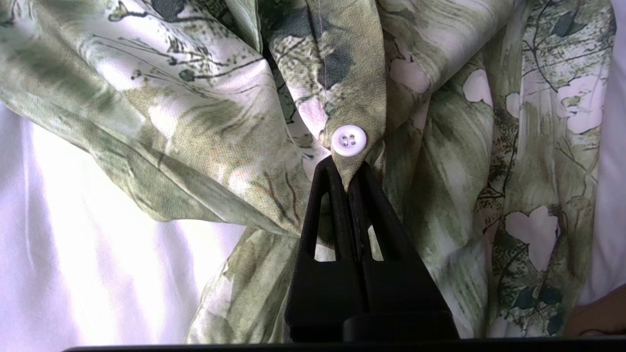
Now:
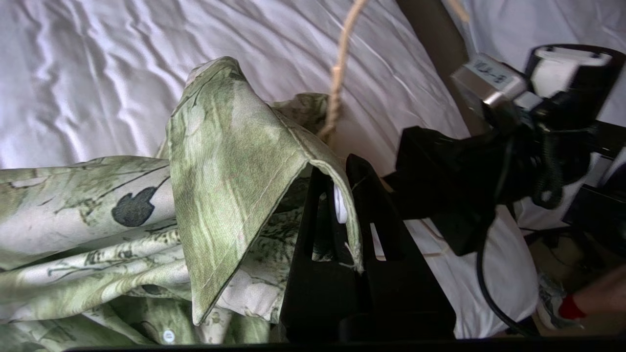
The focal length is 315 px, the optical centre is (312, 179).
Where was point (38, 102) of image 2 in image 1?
out of view
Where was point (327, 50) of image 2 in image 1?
out of view
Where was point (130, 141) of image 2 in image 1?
out of view
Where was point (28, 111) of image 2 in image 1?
out of view
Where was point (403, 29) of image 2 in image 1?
out of view
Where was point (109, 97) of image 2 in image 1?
out of view
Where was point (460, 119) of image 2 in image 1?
out of view
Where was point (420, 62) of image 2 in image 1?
out of view
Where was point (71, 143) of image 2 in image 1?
out of view
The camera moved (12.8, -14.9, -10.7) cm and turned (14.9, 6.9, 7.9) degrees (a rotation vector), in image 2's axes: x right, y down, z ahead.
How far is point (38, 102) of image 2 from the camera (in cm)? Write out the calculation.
Match in image 1: out of view, so can't triangulate
Estimated depth ~ 35.0 cm
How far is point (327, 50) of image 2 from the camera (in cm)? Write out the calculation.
Match in image 1: out of view, so can't triangulate
Estimated depth ~ 52.6 cm
